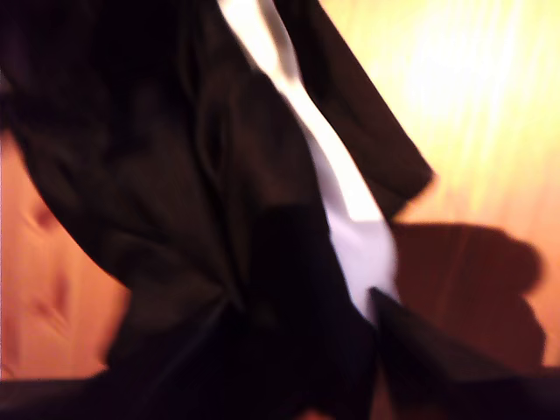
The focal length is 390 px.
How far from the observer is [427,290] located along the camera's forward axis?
17.6 cm

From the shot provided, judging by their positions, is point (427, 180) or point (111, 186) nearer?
point (427, 180)

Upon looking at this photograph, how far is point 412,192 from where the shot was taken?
172mm

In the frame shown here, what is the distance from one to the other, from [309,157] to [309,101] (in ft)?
0.08

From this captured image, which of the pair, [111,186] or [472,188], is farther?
[111,186]

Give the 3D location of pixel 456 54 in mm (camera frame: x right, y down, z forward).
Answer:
(66, -65, 158)

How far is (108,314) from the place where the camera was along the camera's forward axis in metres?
0.25

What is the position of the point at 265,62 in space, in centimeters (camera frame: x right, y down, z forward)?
(-1.1, -7.4, 18.7)

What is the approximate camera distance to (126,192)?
22.9 cm

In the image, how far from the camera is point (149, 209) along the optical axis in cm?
22.5

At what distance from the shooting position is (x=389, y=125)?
0.17m

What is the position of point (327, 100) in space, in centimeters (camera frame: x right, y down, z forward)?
(1.7, -5.4, 18.1)

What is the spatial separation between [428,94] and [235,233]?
110 millimetres

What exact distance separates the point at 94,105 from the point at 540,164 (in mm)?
224

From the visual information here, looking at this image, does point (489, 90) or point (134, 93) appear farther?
point (134, 93)

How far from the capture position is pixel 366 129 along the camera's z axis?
0.577 ft

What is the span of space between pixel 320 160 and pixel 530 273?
0.326ft

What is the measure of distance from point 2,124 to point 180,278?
0.16 meters

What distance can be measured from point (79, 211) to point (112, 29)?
4.36 inches

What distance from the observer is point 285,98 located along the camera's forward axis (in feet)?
0.61

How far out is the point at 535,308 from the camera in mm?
163
